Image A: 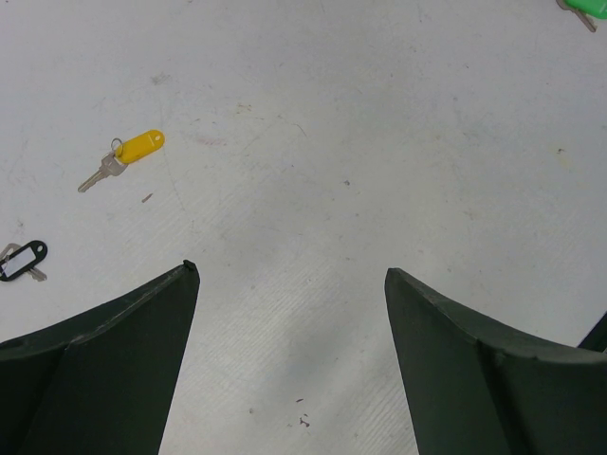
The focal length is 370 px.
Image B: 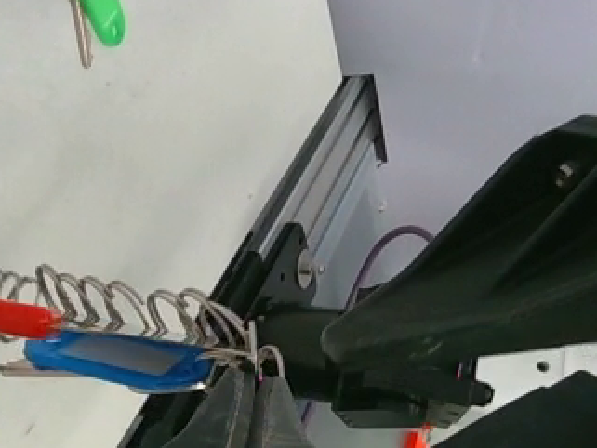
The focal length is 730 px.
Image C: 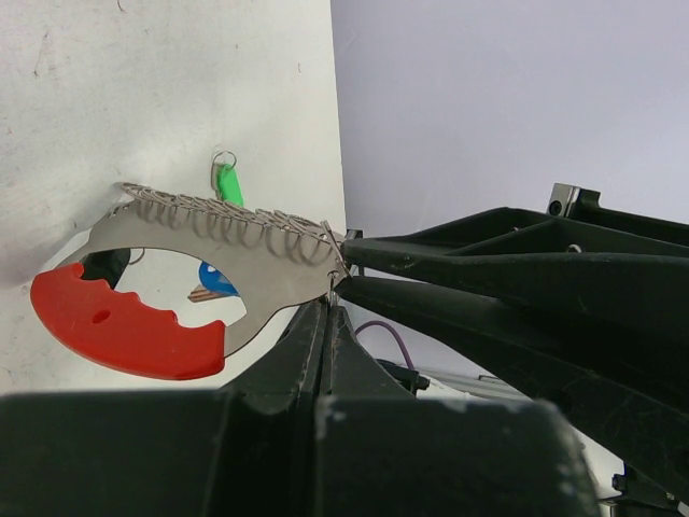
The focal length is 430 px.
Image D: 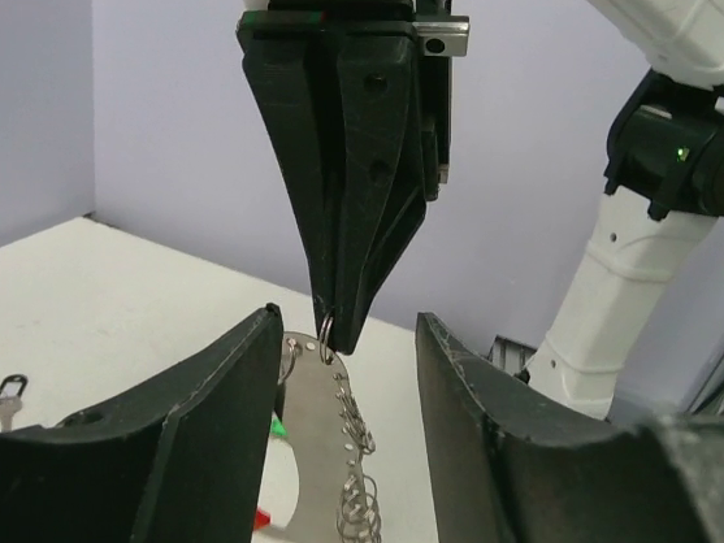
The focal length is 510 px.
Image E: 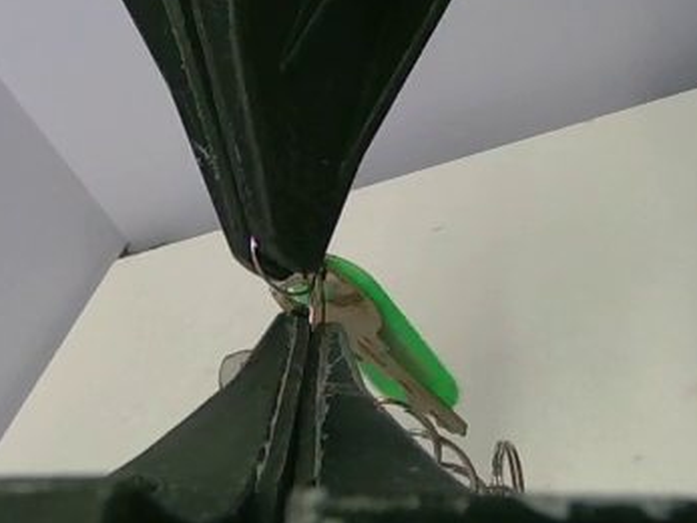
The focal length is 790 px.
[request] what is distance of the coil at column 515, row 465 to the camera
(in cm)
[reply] 47.4
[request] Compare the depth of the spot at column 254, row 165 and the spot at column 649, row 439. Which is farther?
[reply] spot at column 649, row 439
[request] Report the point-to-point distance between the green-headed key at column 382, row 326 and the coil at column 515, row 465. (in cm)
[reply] 34.4
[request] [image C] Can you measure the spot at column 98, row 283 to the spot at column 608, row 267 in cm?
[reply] 18.3
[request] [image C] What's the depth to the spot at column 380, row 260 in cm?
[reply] 14.0
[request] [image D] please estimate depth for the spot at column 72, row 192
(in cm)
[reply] 85.6
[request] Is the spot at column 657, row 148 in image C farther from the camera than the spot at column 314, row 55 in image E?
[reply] yes
